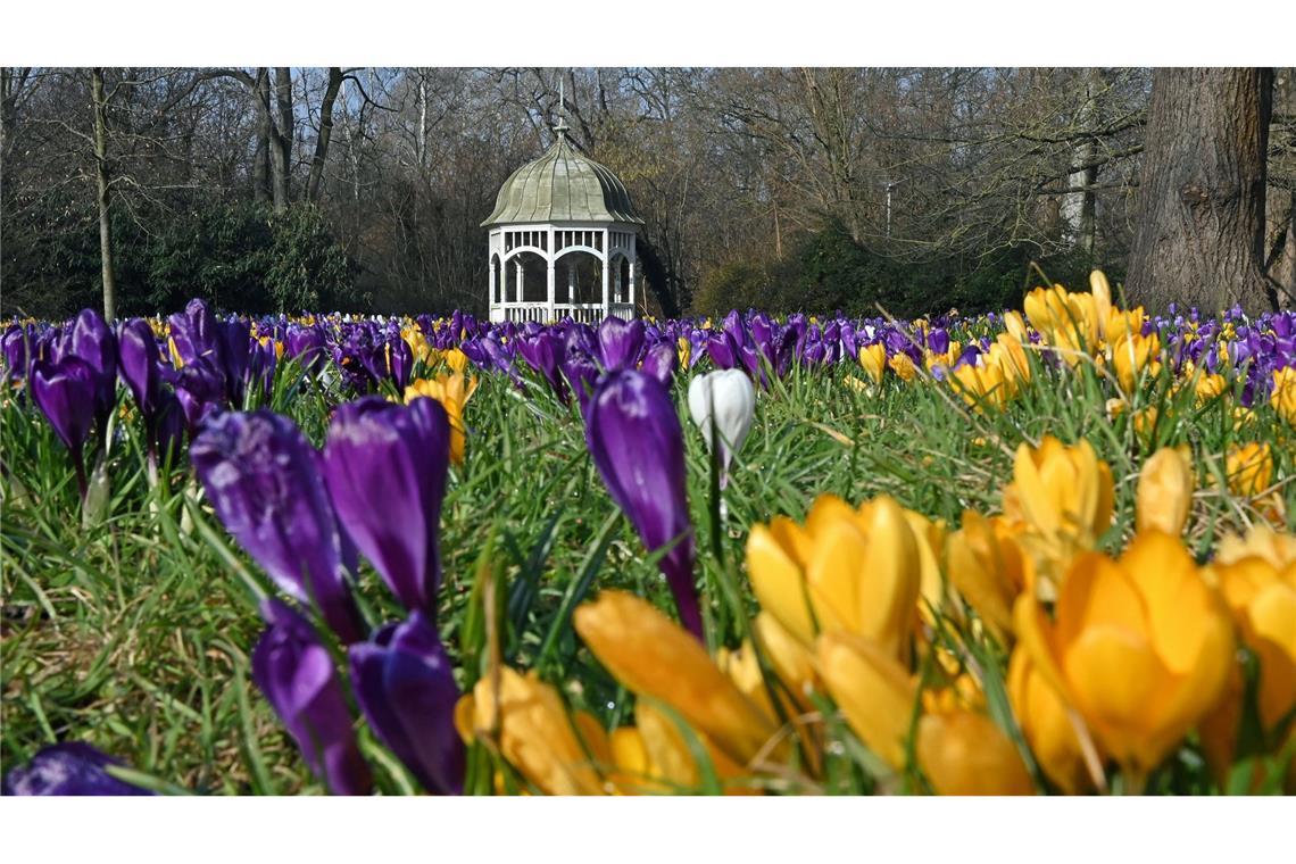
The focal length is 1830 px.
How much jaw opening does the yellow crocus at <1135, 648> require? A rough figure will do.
~5 cm.
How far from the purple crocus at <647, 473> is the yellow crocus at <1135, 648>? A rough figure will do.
~13 cm.
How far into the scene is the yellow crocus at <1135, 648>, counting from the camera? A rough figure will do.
~46 cm.
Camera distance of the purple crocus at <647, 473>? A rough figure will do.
~49 cm.
